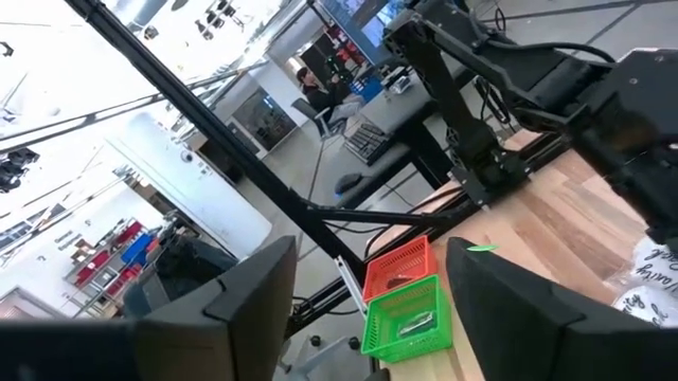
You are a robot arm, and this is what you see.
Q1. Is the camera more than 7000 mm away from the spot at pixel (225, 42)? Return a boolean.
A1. False

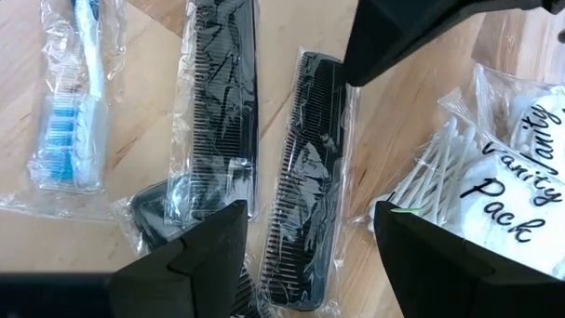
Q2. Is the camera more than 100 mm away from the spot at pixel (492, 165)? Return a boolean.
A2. True

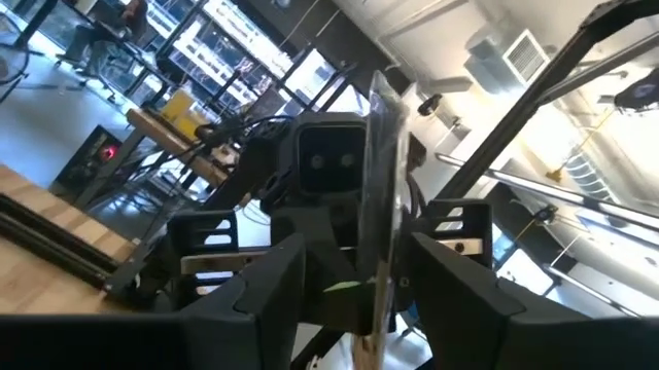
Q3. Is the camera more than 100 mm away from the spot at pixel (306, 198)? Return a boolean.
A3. True

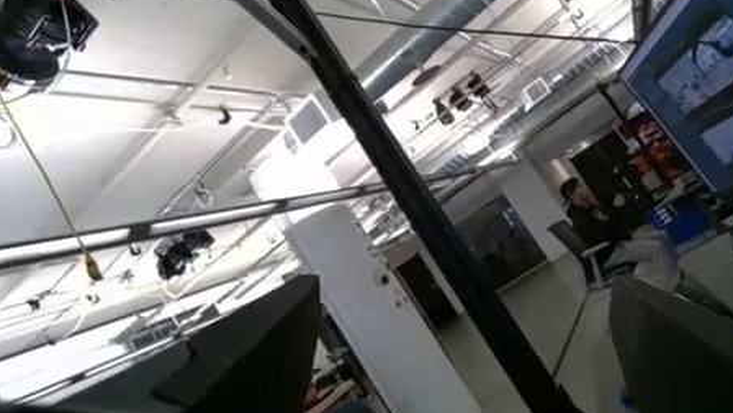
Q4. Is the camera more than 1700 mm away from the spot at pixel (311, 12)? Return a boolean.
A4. False

